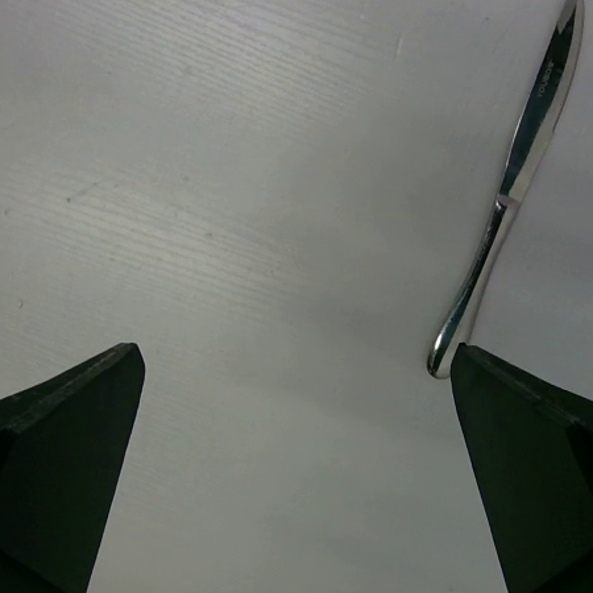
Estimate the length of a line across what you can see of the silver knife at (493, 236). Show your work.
Physical size ≈ 18.4 cm
Opposite edges: (439, 377), (583, 3)
Size in pixels = sqrt((583 - 439)^2 + (377 - 3)^2) = 401 px
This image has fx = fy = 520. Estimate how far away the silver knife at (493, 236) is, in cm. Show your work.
Distance from the camera = focal length * physical size / size in pixels = 520 * 18.4 / 401 = 23.9 cm
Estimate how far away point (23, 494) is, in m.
0.09
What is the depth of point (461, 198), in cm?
24.8
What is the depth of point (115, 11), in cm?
23.6
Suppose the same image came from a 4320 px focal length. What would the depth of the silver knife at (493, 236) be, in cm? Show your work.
Distance from the camera = focal length * physical size / size in pixels = 4320 * 18.4 / 401 = 198.2 cm
